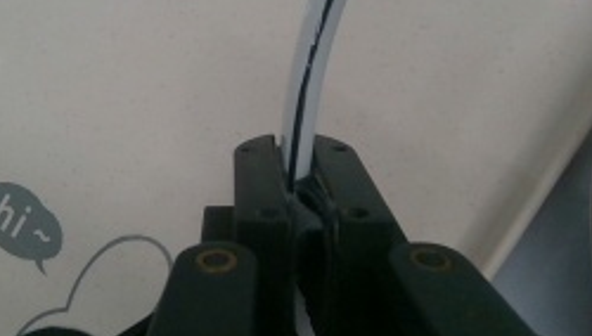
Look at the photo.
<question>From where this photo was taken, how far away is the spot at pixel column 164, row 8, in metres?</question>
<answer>0.159</answer>
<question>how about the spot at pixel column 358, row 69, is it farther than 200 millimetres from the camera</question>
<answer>no</answer>
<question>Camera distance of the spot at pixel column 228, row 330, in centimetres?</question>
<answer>6.0</answer>
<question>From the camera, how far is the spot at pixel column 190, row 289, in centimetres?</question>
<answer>6.7</answer>
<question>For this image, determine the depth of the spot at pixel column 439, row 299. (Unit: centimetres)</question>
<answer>6.7</answer>
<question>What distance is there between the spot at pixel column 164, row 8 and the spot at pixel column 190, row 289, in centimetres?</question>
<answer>11.7</answer>
